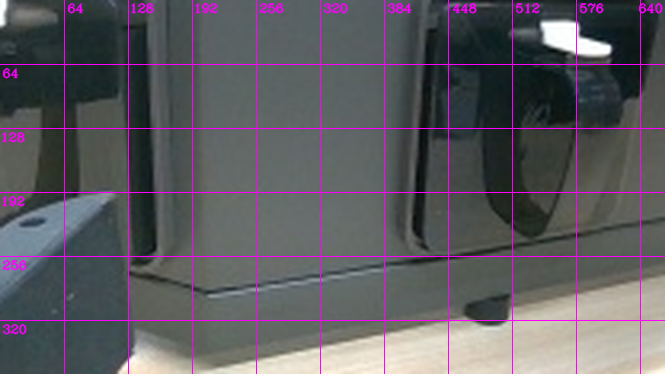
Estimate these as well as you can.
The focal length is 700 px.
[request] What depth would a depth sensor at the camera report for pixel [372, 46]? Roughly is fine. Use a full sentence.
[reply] The camera depth at pixel [372, 46] is 186 millimetres.
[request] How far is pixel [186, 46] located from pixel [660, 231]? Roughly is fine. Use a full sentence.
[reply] The Euclidean distance from pixel [186, 46] to pixel [660, 231] measures 195 millimetres.
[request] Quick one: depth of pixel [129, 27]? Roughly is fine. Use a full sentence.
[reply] In this image, the depth of pixel [129, 27] is roughly 169 millimetres.
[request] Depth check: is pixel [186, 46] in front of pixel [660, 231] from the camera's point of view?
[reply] yep
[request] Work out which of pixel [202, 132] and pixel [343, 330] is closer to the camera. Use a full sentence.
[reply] In the comparison between pixel [202, 132] and pixel [343, 330], the closer to the camera is pixel [202, 132].
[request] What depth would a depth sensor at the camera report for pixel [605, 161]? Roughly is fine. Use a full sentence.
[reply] The estimated depth of pixel [605, 161] from the camera is 196 millimetres.
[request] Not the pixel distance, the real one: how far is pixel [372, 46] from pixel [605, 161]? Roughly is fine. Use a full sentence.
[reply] The estimated distance from pixel [605, 161] to pixel [372, 46] is 76 millimetres.
